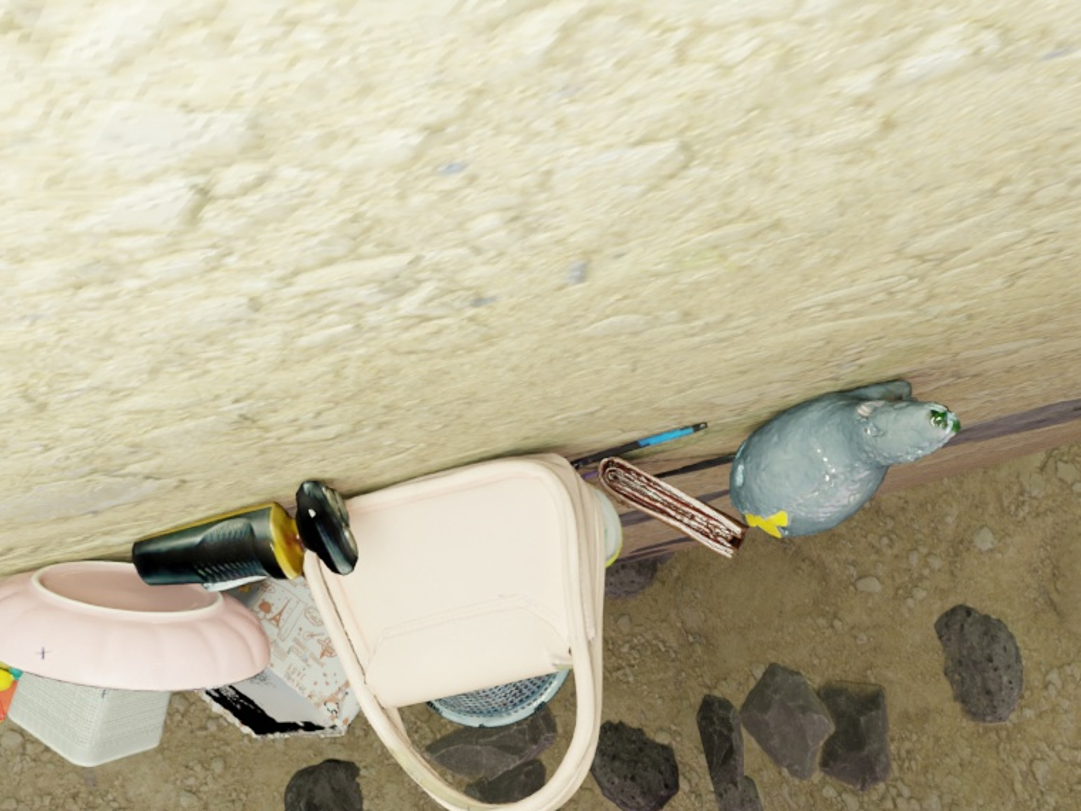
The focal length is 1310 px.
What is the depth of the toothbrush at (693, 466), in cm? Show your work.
Edges: (656, 476), (733, 455)
True span across the line of sight ~ 7.0 cm
Span in pixels = sqrt((733 - 656)**2 + (476 - 455)**2) = 80 px
Distance = focal length * true span / span in pixels = 1310 * 7.0 / 80 = 114.6 cm
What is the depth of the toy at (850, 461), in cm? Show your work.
Edges: (742, 518), (911, 389)
True span across the line of sight ~ 15.6 cm
Span in pixels = sqrt((911 - 742)**2 + (518 - 389)**2) = 213 px
Distance = focal length * true span / span in pixels = 1310 * 15.6 / 213 = 95.9 cm
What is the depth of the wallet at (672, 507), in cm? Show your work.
Edges: (597, 468), (742, 544)
True span across the line of sight ~ 12.6 cm
Span in pixels = sqrt((742 - 597)**2 + (544 - 468)**2) = 164 px
Distance = focal length * true span / span in pixels = 1310 * 12.6 / 164 = 100.6 cm
